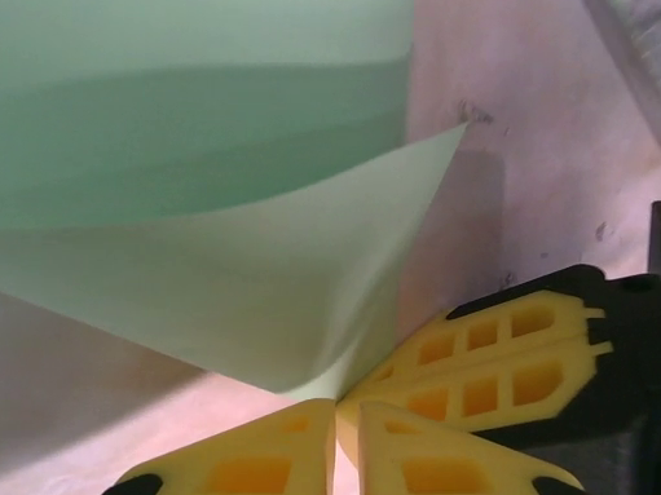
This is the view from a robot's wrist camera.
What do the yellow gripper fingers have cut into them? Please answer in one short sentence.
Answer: The yellow fingers have rounded, roughly rectangular openings or recesses in them.
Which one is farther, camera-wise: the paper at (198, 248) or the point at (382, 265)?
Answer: The point at (382, 265).
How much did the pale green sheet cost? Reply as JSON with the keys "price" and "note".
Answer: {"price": null, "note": "The photo doesn't show what the sheet cost, so I can't tell."}
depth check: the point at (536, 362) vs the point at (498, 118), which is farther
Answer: The point at (498, 118).
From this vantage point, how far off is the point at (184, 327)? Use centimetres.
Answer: 9.7 cm.
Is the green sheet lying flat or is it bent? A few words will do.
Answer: Bent and curved over
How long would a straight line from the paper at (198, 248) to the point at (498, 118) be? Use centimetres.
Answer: 7.9 cm.
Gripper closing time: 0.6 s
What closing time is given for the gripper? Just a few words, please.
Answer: 0.6 s
